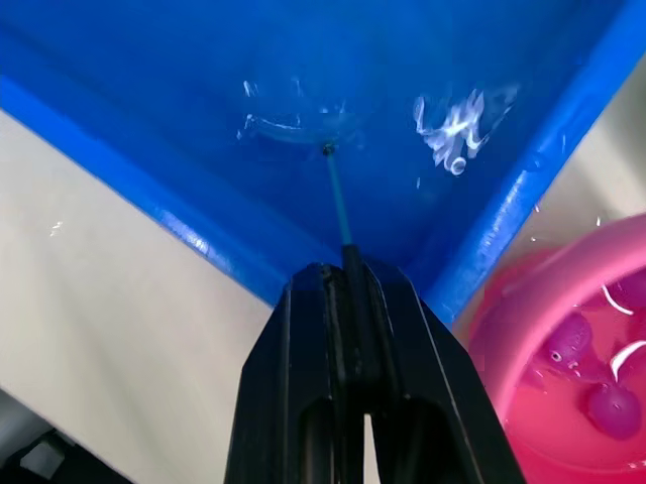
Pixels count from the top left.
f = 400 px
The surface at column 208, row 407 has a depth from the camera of 19.5 centimeters.
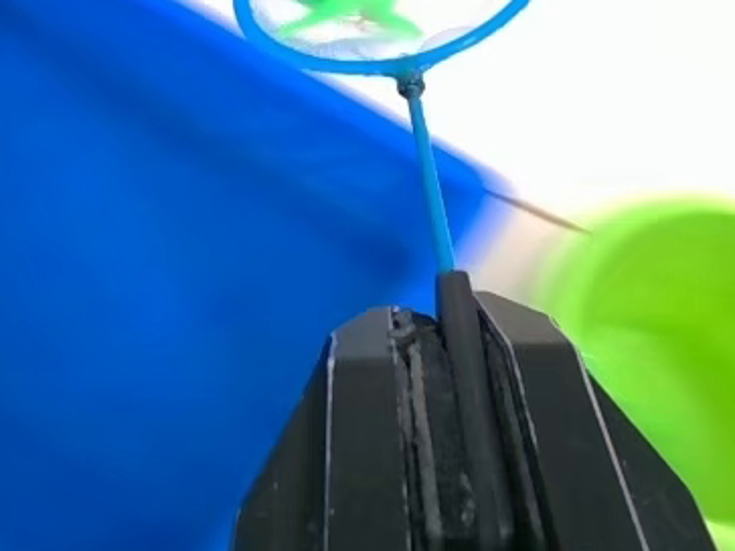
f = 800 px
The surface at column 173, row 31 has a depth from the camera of 30.1 centimeters.
